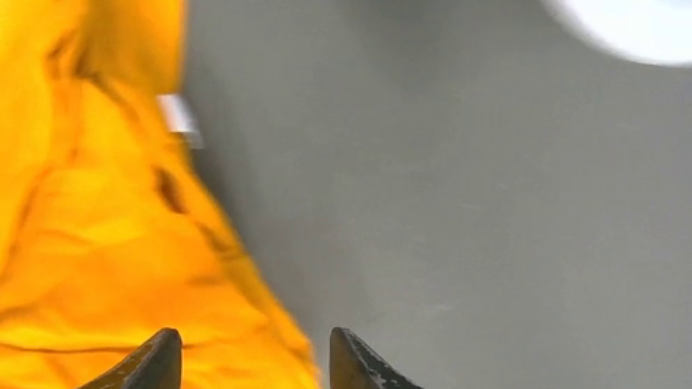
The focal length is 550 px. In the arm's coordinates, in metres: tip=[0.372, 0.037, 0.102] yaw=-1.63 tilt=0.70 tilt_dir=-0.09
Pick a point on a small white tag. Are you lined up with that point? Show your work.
Small white tag: pixel (178, 117)
Where the gripper would land if lowered vertically: (251, 286)
Error right in the image ≈ -0.027 m
Error up in the image ≈ 0.065 m
Image right, in the arm's axes = (cos(yaw), sin(yaw)) = (cos(-1.63), sin(-1.63)) = (-0.059, -0.998)
Image up, in the arm's axes = (-sin(yaw), cos(yaw)) = (0.998, -0.059)
Move = error right × image right + error up × image up = -0.027 × (-0.059, -0.998) + 0.065 × (0.998, -0.059) = (0.066, 0.023) m
Goal = tip + move = (0.372, 0.037) + (0.066, 0.023) = (0.438, 0.060) m
Distance to move = √(0.066² + 0.023²) = 0.070 m
Lined up (within 0.02 m)? 0.070 ≥ 0.02, so no
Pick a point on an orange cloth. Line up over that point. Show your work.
Orange cloth: pixel (20, 222)
Where the gripper would land if lowered vertically: (251, 286)
Error right in the image ≈ -0.088 m
Error up in the image ≈ 0.025 m
Image right, in the arm's axes = (cos(yaw), sin(yaw)) = (cos(-1.63), sin(-1.63)) = (-0.059, -0.998)
Image up, in the arm's axes = (-sin(yaw), cos(yaw)) = (0.998, -0.059)
Move = error right × image right + error up × image up = -0.088 × (-0.059, -0.998) + 0.025 × (0.998, -0.059) = (0.030, 0.086) m
Goal = tip + move = (0.372, 0.037) + (0.030, 0.086) = (0.402, 0.123) m
Distance to move = √(0.030² + 0.086²) = 0.091 m
Lined up to begin with (within 0.02 m)? 0.091 ≥ 0.02, so no
